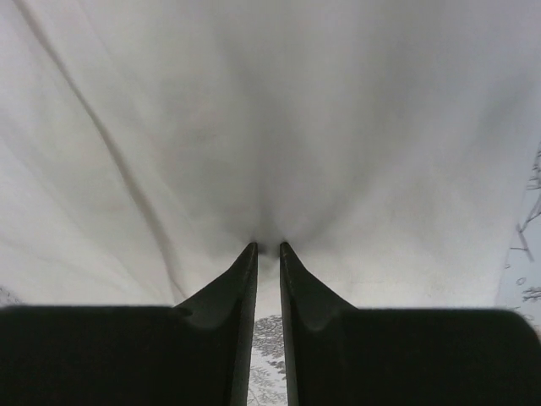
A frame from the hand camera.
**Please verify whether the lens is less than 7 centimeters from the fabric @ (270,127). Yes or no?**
no

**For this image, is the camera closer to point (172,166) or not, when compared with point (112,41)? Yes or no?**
no

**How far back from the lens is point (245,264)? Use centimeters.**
11.4 centimeters

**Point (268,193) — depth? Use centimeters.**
12.7 centimeters

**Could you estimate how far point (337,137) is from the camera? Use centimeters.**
11.0 centimeters

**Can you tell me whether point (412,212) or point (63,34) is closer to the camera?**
point (63,34)

